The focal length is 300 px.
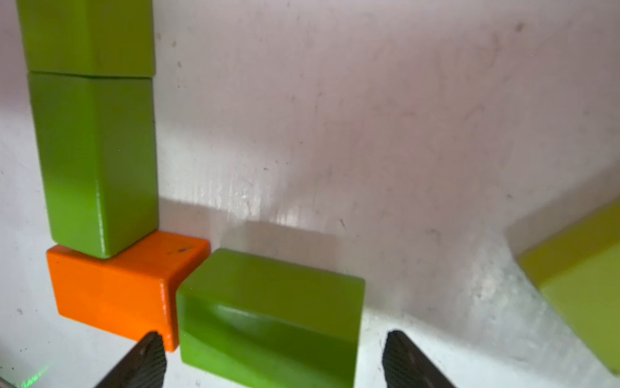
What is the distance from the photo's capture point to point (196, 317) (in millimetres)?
105

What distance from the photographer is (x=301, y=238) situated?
118mm

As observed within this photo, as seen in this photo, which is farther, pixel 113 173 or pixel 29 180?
pixel 29 180

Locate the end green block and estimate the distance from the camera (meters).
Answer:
[272,304], 0.102 meters

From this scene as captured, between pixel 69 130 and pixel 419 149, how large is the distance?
0.388 feet

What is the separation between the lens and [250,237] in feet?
0.407

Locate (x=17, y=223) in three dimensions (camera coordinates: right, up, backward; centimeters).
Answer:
(-16.7, -1.6, -15.8)

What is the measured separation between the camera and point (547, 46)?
83mm

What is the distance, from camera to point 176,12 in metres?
0.102

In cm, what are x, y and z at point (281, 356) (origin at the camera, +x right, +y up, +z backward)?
(-1.0, -4.8, -10.0)

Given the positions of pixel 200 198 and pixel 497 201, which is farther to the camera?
pixel 200 198

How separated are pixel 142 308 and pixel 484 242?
4.74 inches

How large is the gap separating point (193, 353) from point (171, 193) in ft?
0.195

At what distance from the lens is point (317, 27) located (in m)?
0.093

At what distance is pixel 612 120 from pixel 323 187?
0.256ft

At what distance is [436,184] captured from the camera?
0.100m

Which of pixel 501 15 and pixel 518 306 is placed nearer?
pixel 501 15

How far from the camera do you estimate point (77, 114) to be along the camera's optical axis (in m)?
0.095

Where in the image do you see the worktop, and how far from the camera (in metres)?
(423, 68), 0.090 metres
